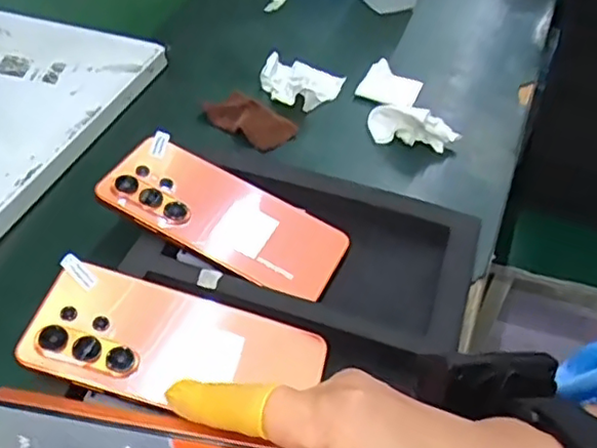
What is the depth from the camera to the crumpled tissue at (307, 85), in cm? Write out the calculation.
Opposite edges: (261, 69), (336, 98)
Physical size across the line of sight ≈ 7.5 cm
Size in pixels = √((336 - 261)² + (98 - 69)²) = 80 px
Focal length ≈ 640 px
Depth = focal length · physical size / size in pixels = 640 · 7.5 / 80 = 60.0 cm
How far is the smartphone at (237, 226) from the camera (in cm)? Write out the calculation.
Opposite edges: (121, 161), (331, 278)
Physical size across the line of sight ≈ 16.8 cm
Size in pixels = √((331 - 121)² + (278 - 161)²) = 240 px
Depth = focal length · physical size / size in pixels = 640 · 16.8 / 240 = 44.8 cm
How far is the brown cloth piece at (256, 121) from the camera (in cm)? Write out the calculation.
Opposite edges: (205, 103), (282, 144)
Physical size across the line of sight ≈ 7.8 cm
Size in pixels = √((282 - 205)² + (144 - 103)²) = 87 px
Depth = focal length · physical size / size in pixels = 640 · 7.8 / 87 = 57.4 cm
